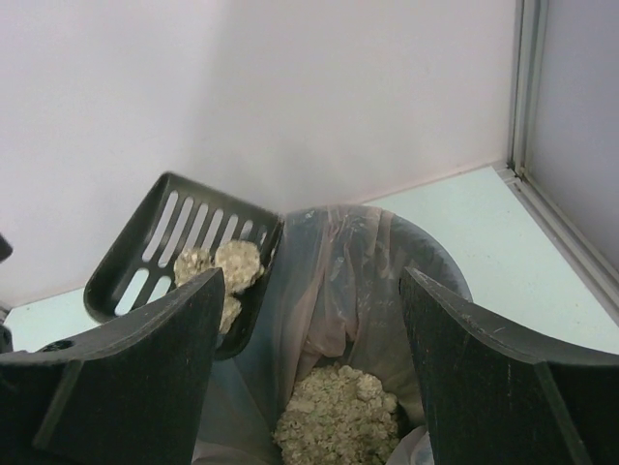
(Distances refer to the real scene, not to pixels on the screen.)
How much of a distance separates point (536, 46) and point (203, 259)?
608 mm

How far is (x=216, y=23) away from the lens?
0.526m

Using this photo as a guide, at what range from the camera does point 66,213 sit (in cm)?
71.0

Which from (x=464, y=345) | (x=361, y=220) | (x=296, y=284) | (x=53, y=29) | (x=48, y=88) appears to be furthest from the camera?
(x=48, y=88)

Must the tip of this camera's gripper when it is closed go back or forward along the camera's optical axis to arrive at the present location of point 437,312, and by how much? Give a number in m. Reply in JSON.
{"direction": "back", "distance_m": 0.044}

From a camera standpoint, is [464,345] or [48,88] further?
[48,88]

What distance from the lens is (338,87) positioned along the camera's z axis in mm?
602

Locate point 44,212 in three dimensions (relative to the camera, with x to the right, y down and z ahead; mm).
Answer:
(-506, -42, 704)

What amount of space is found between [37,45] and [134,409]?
640mm

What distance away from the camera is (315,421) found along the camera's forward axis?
428 mm

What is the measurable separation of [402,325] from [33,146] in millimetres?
646

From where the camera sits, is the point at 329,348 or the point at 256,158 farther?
the point at 256,158

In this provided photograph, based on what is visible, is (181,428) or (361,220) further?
(361,220)

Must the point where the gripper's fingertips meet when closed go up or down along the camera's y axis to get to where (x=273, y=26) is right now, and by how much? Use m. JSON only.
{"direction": "up", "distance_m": 0.313}

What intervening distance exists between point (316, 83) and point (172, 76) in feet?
0.720

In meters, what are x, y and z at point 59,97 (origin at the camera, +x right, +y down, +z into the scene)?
(-0.388, -0.210, 0.571)

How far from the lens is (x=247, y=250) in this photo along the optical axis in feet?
0.850

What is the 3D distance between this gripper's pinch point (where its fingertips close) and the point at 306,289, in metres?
0.214

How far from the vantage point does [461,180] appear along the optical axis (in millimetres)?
713

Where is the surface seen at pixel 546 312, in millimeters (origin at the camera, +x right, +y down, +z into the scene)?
(307, 102, 494)

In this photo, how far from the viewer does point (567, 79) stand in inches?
21.19

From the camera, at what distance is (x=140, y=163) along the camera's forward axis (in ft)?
2.156

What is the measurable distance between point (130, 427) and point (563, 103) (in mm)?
680

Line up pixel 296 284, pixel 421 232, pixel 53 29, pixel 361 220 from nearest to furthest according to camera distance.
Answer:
pixel 421 232 → pixel 361 220 → pixel 296 284 → pixel 53 29

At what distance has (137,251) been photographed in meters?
0.250

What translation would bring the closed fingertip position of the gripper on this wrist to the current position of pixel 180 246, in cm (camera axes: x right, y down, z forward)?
(-8.9, -0.9, 10.5)

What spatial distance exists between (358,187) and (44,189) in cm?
57.5
